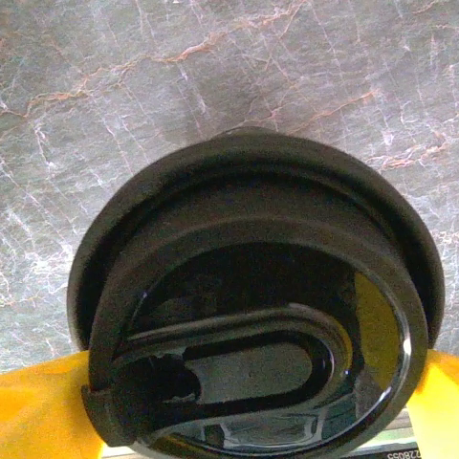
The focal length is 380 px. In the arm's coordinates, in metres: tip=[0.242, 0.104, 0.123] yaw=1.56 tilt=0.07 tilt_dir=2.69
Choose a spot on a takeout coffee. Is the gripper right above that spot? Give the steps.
Takeout coffee: pixel (256, 326)
Going straight down, the gripper lands at: (261, 366)
Gap right in the image ≈ -0.002 m
Gap up in the image ≈ 0.021 m
Image right, in the arm's axes = (cos(yaw), sin(yaw)) = (cos(1.56), sin(1.56)) = (0.011, 1.000)
Image up, in the arm's axes = (-sin(yaw), cos(yaw)) = (-1.000, 0.011)
Move = gap right × image right + gap up × image up = -0.002 × (0.011, 1.000) + 0.021 × (-1.000, 0.011) = (-0.021, -0.002) m
New position = tip + move = (0.242, 0.104) + (-0.021, -0.002) = (0.221, 0.102) m
Distance to move = √((-0.021)² + (-0.002)²) = 0.021 m
Lined up (within 0.02 m)? 0.021 ≥ 0.02, so no
